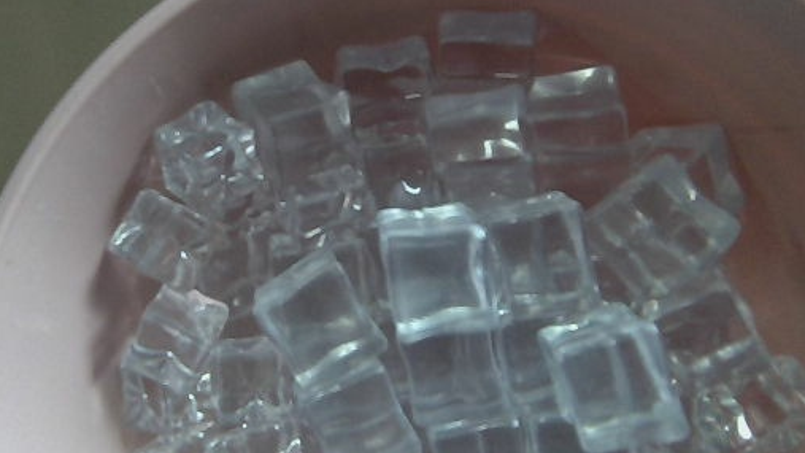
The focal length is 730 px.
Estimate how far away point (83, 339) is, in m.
0.18
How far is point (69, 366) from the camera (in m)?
0.17
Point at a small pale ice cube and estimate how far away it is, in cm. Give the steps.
Position in the image: (310, 310)
Edge pixels: (287, 271), (344, 368)
Span in the image = √((344 - 287)² + (368 - 271)²) = 113 px
Actual span ≈ 2.7 cm
Distance = focal length × actual span / span in the image = 730 × 2.7 / 113 = 17.4 cm
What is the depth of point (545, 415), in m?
0.17
